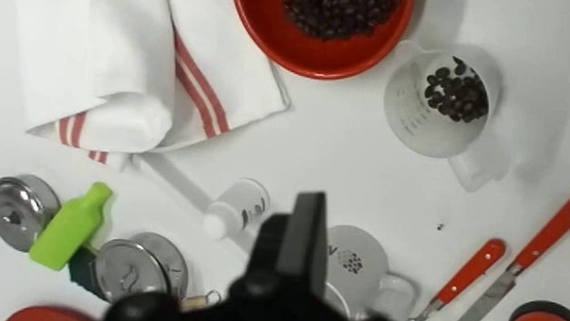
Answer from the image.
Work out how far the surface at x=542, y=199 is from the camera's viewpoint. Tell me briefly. 56.1 centimeters from the camera.
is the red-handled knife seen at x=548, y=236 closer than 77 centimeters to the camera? yes
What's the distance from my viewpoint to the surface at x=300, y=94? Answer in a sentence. I'd estimate 64.1 centimeters.
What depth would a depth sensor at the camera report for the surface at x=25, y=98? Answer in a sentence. The depth is 71.4 centimeters.
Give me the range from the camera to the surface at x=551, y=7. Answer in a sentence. I'd say 50.8 centimeters.
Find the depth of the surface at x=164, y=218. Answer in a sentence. I'd say 77.7 centimeters.
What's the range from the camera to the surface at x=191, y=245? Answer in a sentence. Its depth is about 77.2 centimeters.
